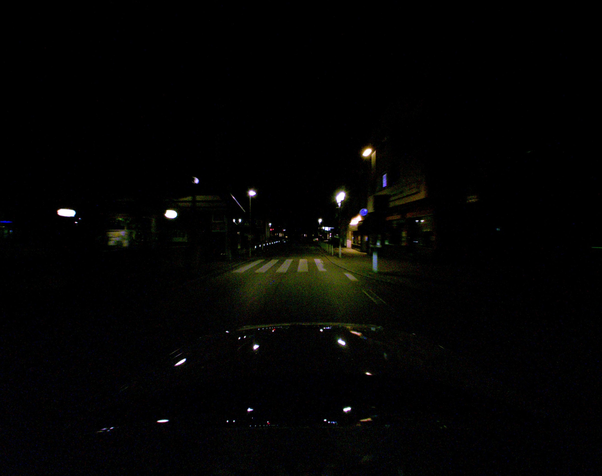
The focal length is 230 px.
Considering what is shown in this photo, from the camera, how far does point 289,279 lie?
8294mm

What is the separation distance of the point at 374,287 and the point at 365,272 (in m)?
2.71

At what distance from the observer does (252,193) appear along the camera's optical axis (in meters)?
17.9

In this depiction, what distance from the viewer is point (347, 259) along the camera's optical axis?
1462 centimetres

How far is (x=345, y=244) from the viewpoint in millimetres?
35286

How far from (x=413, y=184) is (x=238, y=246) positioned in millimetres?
14099

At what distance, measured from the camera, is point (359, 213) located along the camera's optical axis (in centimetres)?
2265

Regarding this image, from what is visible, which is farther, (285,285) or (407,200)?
(407,200)

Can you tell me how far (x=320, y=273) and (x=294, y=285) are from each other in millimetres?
2498

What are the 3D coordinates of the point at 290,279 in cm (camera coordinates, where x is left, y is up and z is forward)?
(53, -157, 842)

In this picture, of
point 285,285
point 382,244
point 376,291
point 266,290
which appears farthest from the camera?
point 382,244

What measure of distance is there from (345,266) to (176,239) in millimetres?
46998

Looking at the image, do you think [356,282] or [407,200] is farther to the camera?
[407,200]

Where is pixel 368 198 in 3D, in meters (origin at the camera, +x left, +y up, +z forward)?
(-5.15, 3.07, 18.19)

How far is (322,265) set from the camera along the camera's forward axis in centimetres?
1250

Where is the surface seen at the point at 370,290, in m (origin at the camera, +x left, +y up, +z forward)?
(-1.85, -1.50, 6.36)

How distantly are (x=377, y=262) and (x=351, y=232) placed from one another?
639 inches

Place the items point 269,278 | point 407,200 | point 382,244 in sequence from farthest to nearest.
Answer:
1. point 382,244
2. point 407,200
3. point 269,278

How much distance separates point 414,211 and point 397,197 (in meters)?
1.47

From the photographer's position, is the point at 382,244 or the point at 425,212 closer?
the point at 425,212

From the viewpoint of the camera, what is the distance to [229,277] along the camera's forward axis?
29.6 ft

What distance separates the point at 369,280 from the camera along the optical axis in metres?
7.84

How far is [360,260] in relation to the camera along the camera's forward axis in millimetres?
14072
